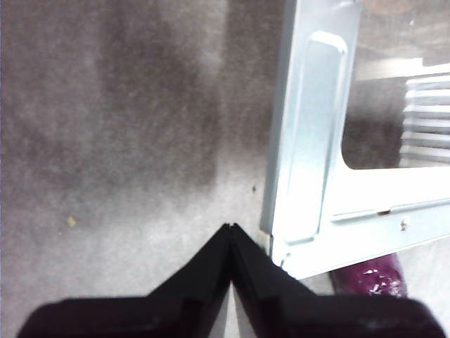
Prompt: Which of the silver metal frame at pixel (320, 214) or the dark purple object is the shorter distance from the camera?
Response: The silver metal frame.

